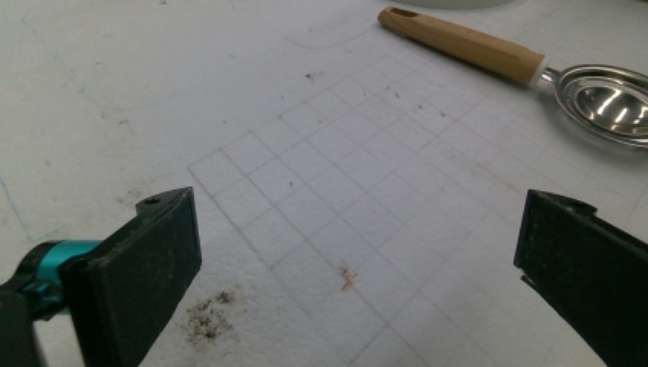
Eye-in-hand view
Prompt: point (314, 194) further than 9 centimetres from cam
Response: yes

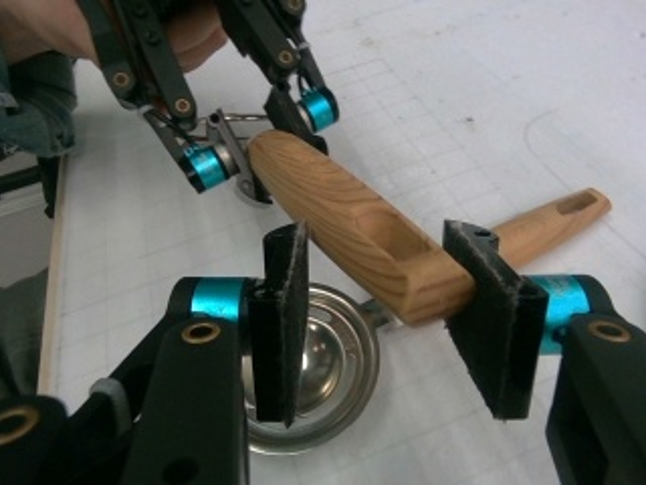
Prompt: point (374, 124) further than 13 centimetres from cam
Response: yes

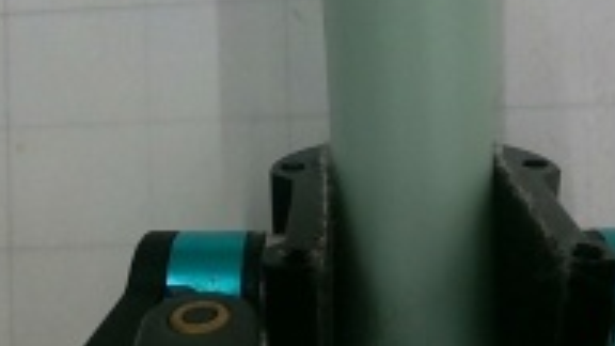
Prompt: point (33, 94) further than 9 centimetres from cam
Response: yes

